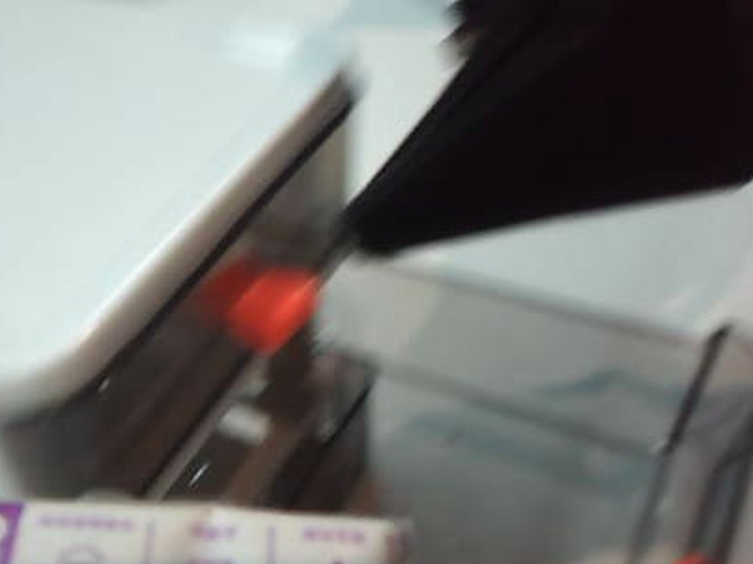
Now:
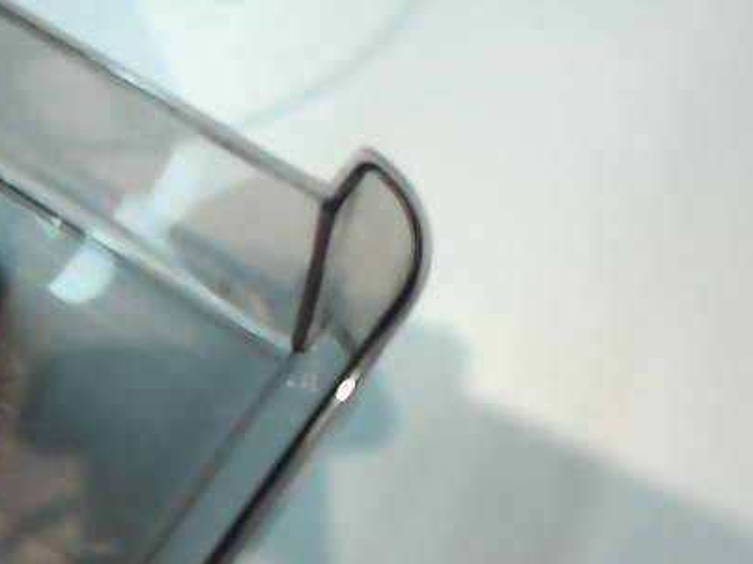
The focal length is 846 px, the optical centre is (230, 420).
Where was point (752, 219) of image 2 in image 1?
out of view
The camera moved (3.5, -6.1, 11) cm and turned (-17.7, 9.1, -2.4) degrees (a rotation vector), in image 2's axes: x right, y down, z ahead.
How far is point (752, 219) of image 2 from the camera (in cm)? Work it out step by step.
Same point in image 1: out of view, so can't triangulate
Depth ≈ 22.6 cm
